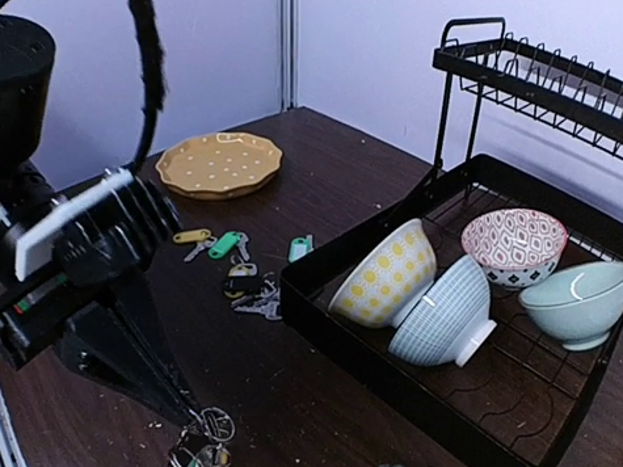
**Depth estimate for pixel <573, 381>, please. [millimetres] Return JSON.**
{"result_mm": 369}

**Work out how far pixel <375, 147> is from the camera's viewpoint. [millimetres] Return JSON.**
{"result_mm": 777}

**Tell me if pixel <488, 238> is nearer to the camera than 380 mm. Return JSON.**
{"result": false}

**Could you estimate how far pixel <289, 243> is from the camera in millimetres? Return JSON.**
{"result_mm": 549}

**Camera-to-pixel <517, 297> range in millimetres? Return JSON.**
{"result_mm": 455}

